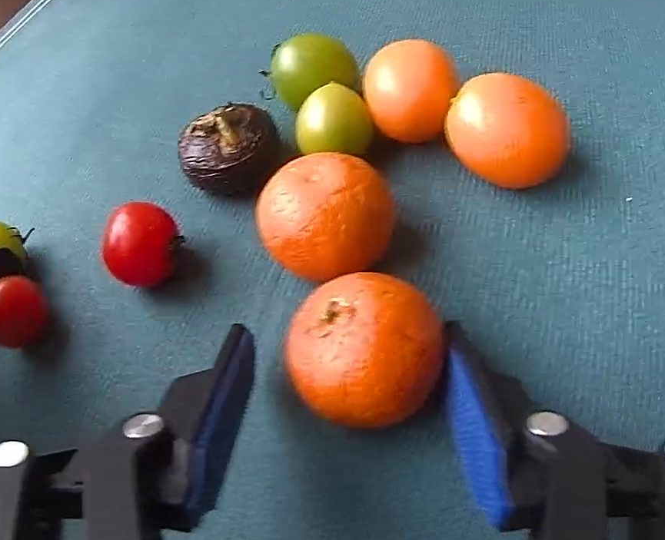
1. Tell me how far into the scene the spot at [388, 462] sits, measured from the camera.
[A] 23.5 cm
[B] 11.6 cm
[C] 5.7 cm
B
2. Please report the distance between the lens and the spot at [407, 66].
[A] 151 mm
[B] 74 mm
A
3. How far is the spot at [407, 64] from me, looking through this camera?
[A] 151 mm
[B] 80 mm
A
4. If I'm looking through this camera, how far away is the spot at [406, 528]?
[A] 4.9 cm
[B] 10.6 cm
B
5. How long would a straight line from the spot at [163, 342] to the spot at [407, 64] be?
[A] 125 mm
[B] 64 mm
A
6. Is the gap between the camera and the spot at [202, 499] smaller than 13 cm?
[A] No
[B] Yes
B
